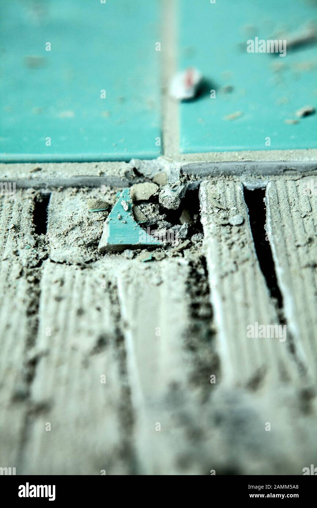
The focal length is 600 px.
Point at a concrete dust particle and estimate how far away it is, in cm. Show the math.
Position in the image: (185, 84)
Edges: (172, 97), (199, 71)
Size in pixels = √((199 − 172)² + (97 − 71)²) = 37 px
True size ≈ 1.8 cm
Depth = focal length × true size ÷ size in pixels = 600 × 1.8 ÷ 37 = 29.2 cm
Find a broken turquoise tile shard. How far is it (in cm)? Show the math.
Position in the image: (124, 228)
Edges: (120, 194), (128, 248)
Size in pixels = √((128 − 120)² + (248 − 194)²) = 55 px
True size ≈ 2.2 cm
Depth = focal length × true size ÷ size in pixels = 600 × 2.2 ÷ 55 = 24.0 cm
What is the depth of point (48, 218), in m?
0.26
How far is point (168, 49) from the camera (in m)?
0.32
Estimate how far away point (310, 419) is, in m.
0.20
